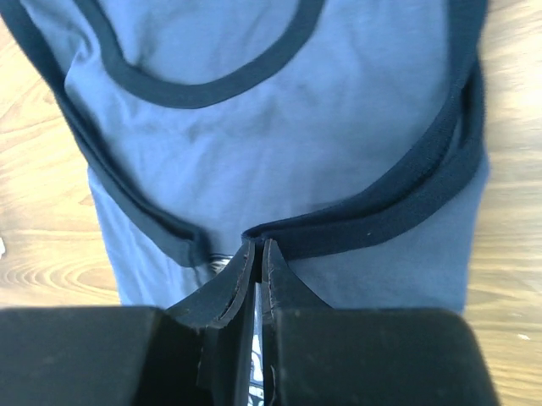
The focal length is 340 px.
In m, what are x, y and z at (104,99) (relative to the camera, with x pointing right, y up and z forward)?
(-0.117, 0.074, 0.231)

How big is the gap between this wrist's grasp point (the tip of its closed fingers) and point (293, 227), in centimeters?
3.3

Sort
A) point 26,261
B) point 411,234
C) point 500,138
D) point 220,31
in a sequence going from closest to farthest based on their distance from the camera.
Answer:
1. point 500,138
2. point 411,234
3. point 220,31
4. point 26,261

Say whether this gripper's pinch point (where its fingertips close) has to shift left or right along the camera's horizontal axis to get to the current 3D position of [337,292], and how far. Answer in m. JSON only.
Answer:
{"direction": "right", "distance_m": 0.041}

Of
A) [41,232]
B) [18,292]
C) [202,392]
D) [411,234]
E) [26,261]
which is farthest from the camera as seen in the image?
[18,292]

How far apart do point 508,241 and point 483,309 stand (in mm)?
35

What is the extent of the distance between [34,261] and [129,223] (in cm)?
20.8

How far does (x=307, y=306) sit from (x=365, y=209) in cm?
9.6

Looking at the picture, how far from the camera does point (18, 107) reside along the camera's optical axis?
0.312 m

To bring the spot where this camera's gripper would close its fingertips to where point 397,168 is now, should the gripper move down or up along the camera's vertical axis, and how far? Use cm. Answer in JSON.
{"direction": "up", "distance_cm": 3.6}

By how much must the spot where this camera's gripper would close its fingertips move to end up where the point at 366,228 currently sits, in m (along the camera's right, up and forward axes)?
(0.051, 0.008, 0.014)

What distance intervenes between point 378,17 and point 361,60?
0.74 inches

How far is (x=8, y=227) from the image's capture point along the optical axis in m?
0.382

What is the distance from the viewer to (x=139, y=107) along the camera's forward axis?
0.724ft

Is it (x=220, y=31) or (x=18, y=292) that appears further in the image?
(x=18, y=292)

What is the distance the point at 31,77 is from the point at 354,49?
0.286 metres

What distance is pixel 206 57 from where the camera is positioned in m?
0.197

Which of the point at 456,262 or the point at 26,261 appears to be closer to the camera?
the point at 456,262

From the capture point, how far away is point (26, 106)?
0.999ft

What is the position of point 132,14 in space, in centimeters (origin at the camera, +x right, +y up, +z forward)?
(-9.1, 12.5, 21.6)

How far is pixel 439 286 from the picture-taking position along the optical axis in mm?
161

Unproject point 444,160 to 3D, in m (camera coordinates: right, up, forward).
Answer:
(0.075, 0.020, 0.146)

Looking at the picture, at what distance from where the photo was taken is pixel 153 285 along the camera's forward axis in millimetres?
251

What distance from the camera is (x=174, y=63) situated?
0.209 meters

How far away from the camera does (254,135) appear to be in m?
0.193

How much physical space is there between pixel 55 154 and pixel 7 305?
0.274 m
